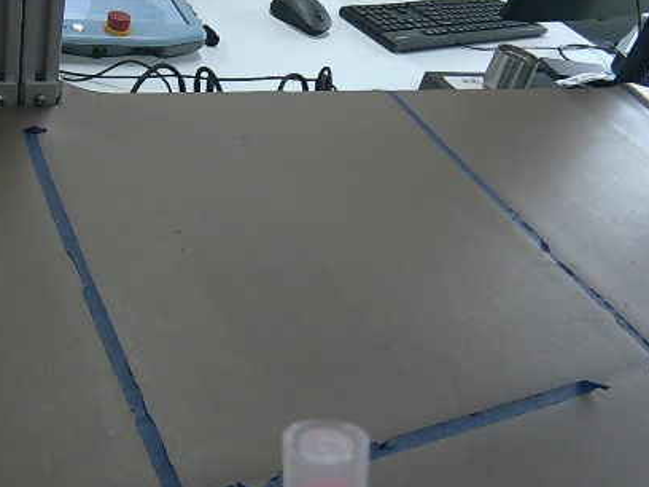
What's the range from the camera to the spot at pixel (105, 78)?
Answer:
~86.1 cm
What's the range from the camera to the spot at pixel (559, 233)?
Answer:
~68.7 cm
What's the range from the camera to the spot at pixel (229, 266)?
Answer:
~52.1 cm
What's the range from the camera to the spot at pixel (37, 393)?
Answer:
~39.4 cm
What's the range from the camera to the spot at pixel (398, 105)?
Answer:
~79.9 cm
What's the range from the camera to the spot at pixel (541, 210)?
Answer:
~71.0 cm
